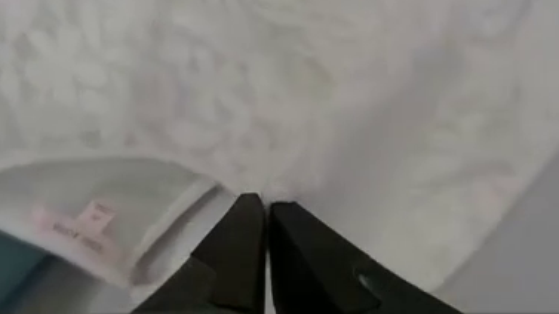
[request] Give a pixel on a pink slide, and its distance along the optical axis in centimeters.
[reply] I can't answer that: there isn't a pink slide in the photo.
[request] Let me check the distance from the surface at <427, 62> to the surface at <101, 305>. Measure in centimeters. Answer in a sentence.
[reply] The vector from the surface at <427, 62> to the surface at <101, 305> has a length of 22 centimetres.
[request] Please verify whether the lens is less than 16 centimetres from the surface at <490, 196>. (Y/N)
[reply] N
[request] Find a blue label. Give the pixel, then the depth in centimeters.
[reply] There isn't a blue label in this view.
